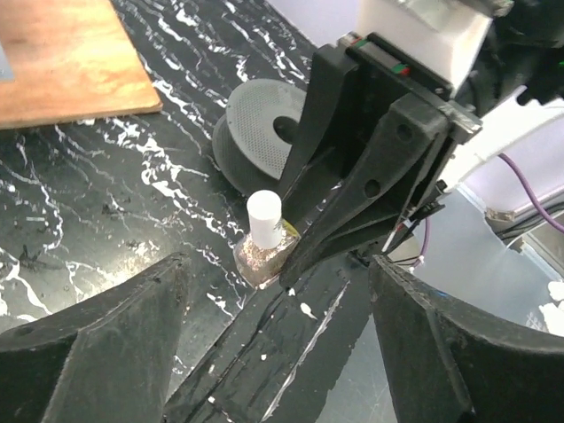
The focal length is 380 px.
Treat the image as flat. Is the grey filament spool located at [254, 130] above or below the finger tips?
The grey filament spool located at [254, 130] appears above the finger tips in the image.

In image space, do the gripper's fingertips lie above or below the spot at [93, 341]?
In the shot, the gripper's fingertips are above the spot at [93, 341].

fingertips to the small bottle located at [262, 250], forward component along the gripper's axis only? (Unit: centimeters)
Approx. 3.2 cm.

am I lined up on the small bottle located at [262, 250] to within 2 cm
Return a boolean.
False

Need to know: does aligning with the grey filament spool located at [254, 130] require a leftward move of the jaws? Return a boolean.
True

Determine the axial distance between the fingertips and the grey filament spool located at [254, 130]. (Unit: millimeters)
Still 352 mm.

